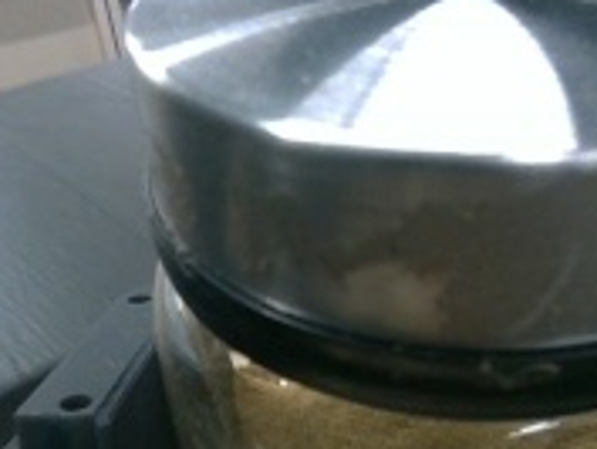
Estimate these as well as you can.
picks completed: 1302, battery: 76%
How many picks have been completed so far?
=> 1302 picks
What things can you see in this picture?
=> A clear jar of brownish contents with a silver lid and black rim, a dark part with holes, and a dark surface behind.
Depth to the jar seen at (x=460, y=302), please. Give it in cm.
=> That's 5.3 centimetres.
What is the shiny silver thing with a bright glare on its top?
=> A metal lid
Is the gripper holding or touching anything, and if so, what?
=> Possibly a metal-lidded jar; contact is unclear
